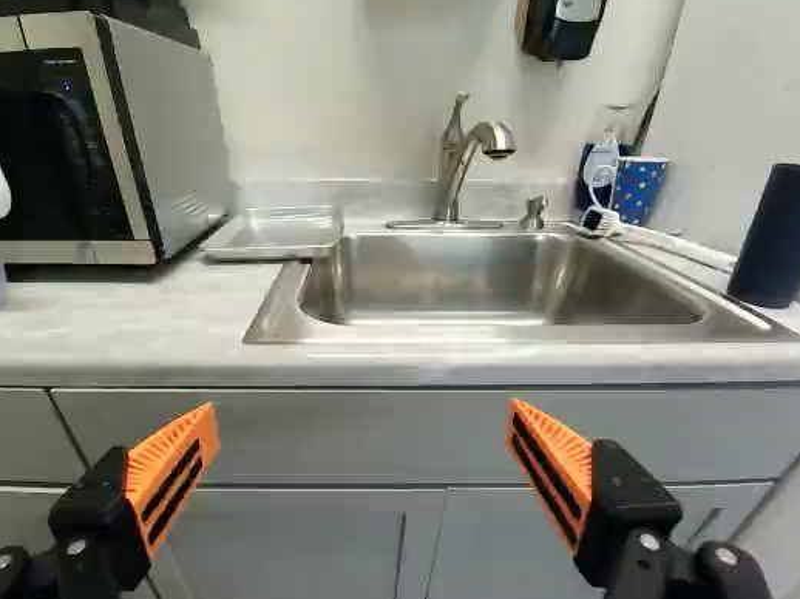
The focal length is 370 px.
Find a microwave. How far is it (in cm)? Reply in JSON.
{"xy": [94, 105], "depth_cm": 43.2}
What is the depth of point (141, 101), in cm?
47.0
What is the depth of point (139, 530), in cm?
11.9
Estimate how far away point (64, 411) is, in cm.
40.1
